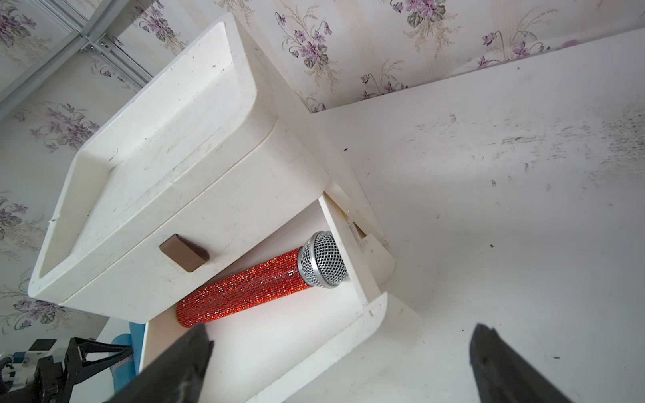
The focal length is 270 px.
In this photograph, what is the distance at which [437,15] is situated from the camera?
426 mm

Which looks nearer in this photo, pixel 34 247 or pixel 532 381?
pixel 532 381

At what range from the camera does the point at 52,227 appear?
297 millimetres

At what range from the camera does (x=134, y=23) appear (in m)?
0.653

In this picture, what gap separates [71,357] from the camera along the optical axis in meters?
0.391

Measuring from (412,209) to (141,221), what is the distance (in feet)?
1.012

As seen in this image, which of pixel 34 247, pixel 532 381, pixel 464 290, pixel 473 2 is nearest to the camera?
pixel 532 381

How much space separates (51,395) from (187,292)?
0.846 feet

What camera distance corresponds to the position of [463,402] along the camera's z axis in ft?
0.811

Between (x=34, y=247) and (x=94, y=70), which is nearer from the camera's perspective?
(x=34, y=247)

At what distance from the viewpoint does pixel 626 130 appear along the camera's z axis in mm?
273

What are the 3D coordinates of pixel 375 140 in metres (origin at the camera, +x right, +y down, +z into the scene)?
(0.099, -0.105, 0.483)

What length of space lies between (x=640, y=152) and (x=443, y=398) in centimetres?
30.6

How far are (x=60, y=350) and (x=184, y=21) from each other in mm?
608

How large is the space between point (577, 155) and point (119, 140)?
0.563m

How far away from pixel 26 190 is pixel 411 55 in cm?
87.9

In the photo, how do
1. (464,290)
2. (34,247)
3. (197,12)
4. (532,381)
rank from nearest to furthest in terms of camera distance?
(532,381) < (464,290) < (197,12) < (34,247)

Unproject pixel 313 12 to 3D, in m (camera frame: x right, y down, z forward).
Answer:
(-0.016, -0.336, 0.496)

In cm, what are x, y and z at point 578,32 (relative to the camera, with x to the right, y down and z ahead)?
(38.5, -23.6, 37.1)

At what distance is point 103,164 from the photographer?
372 millimetres

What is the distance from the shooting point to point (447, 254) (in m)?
0.317

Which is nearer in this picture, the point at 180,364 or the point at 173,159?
the point at 180,364

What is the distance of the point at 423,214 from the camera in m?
0.359
